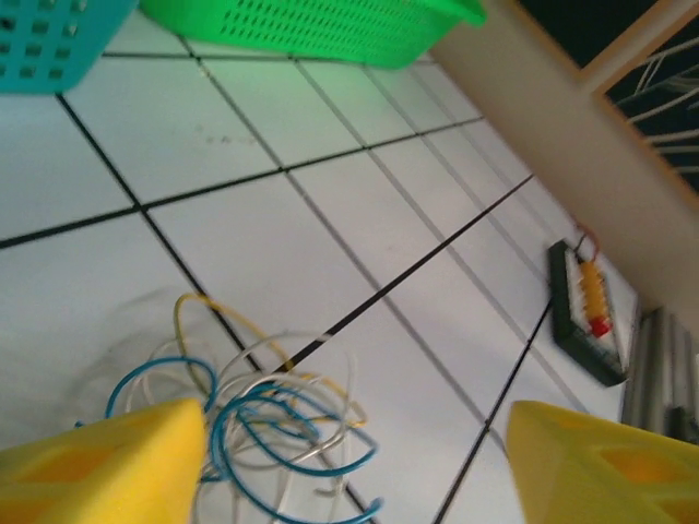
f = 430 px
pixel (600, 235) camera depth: 596 millimeters
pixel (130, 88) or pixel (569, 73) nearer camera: pixel (130, 88)
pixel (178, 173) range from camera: 225 millimeters
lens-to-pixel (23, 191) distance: 173 millimeters
